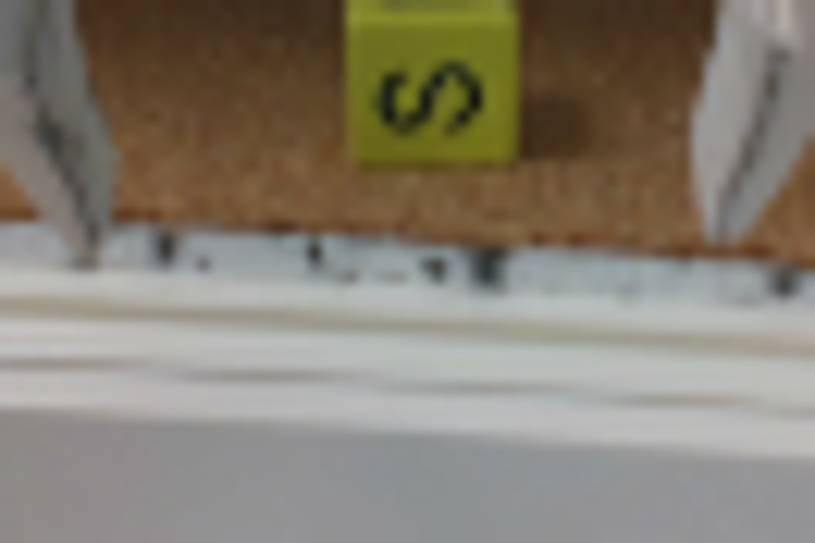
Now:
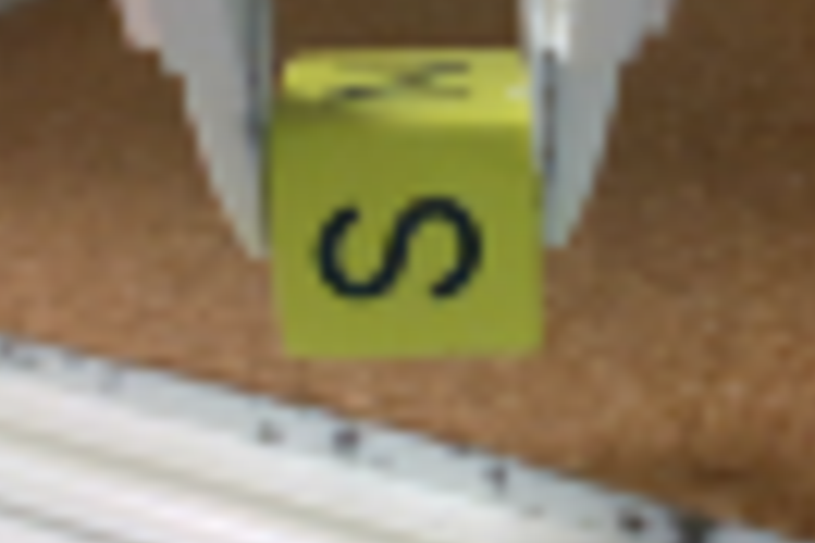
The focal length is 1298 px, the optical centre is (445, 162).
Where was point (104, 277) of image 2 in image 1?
out of view
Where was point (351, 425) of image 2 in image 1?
[170, 230]
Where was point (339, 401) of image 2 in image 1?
[156, 209]
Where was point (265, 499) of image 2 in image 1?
[97, 304]
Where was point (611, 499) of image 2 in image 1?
[417, 249]
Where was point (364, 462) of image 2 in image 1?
[183, 264]
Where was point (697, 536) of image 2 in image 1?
[491, 266]
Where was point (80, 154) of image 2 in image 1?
out of view
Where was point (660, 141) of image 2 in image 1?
hidden
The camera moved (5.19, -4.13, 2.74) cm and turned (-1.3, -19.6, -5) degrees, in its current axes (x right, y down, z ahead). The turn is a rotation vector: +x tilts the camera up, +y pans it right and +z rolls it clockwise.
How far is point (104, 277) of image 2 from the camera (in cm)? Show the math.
Same point in image 1: out of view, so can't triangulate
Depth ≈ 28.7 cm
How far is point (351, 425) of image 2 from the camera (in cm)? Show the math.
Same point in image 1: (170, 230)
Lens distortion: small
With the camera's turn undone = (170, 230) rotated by (1.3, 19.6, 5) degrees = (615, 195)
Parallax in x = 615 − 351 = 264 px
Pixels from centre = 615 − 445 = 170 px
Depth = (focal length × move right − pixels from centre × move ahead) ÷ parallax = (1298 × 5.19 − 170 × 2.74) ÷ 264 = (6736.62 − 465.8) ÷ 264 = 6270.82 ÷ 264 = 23.8 cm
